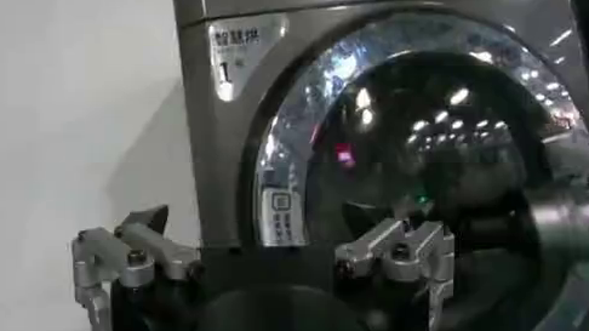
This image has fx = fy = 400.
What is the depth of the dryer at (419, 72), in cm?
67.6
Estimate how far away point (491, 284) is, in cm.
63.7
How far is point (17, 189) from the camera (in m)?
1.222
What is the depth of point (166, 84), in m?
1.311
